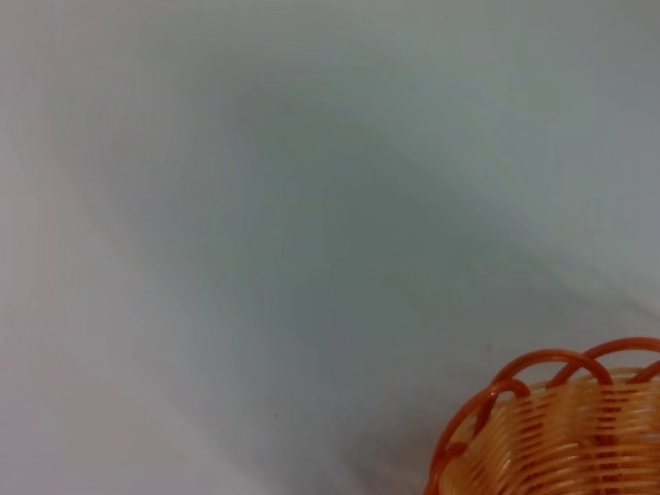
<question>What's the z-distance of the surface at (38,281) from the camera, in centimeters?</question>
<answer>The camera is 22.6 centimetres from the surface at (38,281).</answer>
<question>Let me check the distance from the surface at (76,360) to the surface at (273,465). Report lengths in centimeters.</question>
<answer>Just about 7.6 centimetres.</answer>
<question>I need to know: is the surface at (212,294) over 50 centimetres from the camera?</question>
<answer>No.</answer>
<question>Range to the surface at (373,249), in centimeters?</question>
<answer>About 24.1 centimetres from the camera.</answer>
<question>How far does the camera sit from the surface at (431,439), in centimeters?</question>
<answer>Looks like 21.4 centimetres.</answer>
